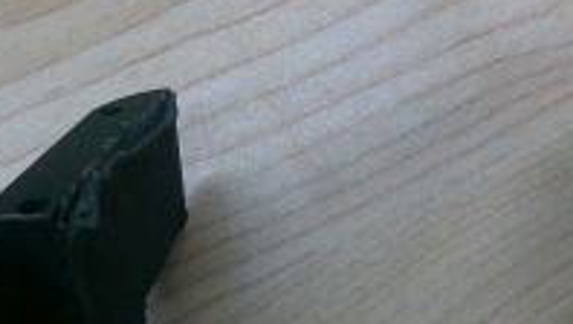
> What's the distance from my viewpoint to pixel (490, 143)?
11.3 centimetres.
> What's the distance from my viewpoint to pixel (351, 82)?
12.1 centimetres.
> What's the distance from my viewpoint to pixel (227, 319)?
10.6 centimetres.
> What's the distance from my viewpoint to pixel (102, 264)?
7.3 centimetres.
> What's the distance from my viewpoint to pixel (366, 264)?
10.7 centimetres.
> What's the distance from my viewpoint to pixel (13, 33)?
13.2 centimetres.
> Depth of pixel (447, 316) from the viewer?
10.2 centimetres.
